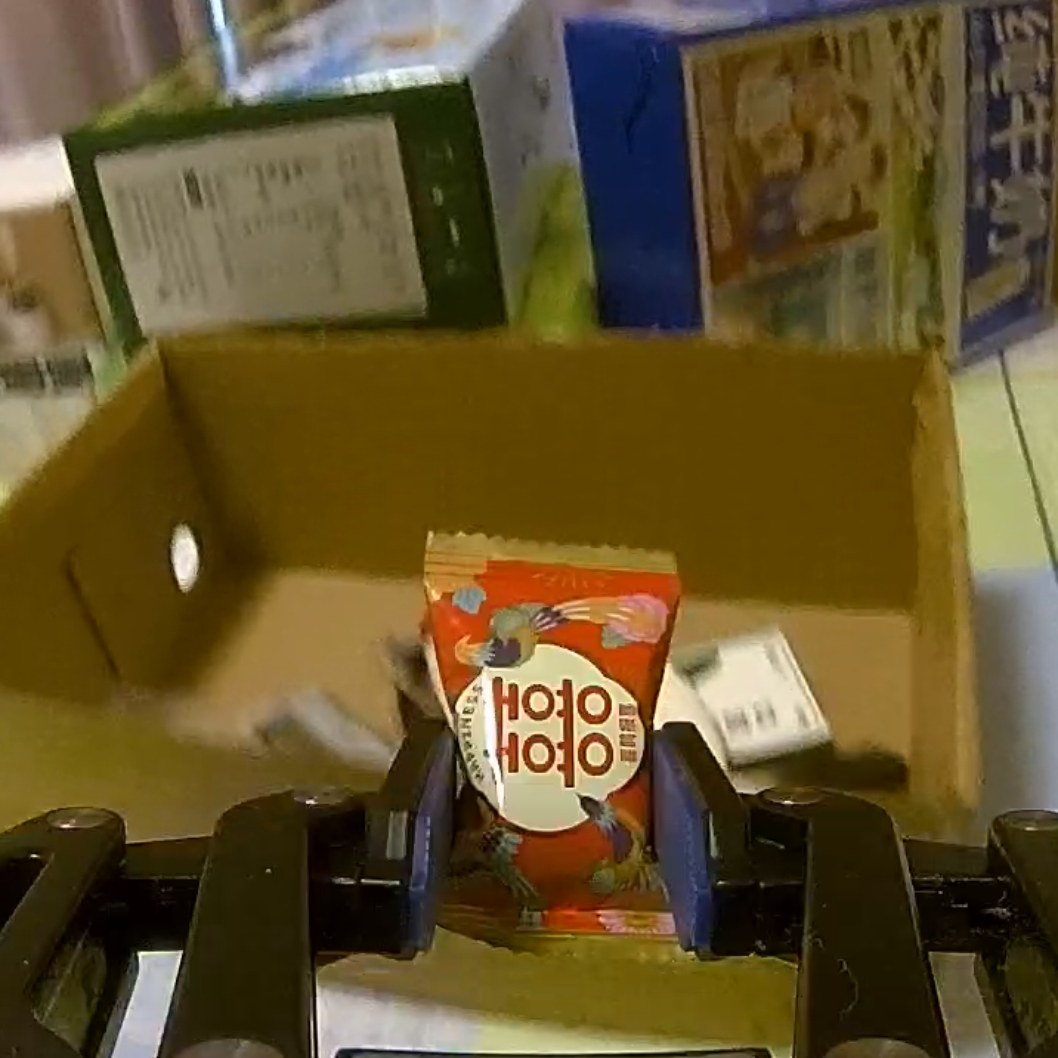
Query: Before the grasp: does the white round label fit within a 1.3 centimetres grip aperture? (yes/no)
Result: no
